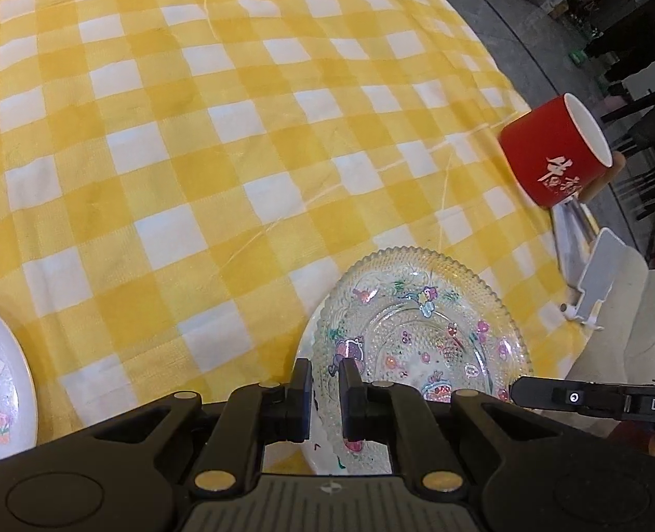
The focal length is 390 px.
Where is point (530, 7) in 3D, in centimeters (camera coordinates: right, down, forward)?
(152.8, -197.8, 215.9)

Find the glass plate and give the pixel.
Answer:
(419, 340)

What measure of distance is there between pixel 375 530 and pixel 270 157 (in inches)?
8.41

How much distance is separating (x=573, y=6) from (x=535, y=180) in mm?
4008

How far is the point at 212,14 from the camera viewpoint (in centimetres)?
24.4

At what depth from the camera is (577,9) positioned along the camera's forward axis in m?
2.662

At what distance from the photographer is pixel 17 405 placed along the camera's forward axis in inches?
4.86

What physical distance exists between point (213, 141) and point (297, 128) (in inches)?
2.31

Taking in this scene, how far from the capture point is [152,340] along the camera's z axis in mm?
168

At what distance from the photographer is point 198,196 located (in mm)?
200

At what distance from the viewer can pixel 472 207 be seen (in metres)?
0.301

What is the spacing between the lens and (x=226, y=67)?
0.235 meters

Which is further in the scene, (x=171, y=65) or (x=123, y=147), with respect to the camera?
(x=171, y=65)

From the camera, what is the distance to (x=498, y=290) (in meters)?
0.287

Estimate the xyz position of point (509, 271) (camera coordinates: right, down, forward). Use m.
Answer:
(0.151, 0.004, 0.299)

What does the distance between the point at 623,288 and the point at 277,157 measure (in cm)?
57.0

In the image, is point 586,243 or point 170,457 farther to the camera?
point 586,243

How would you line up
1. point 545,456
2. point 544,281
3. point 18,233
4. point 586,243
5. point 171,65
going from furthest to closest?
1. point 586,243
2. point 544,281
3. point 171,65
4. point 18,233
5. point 545,456
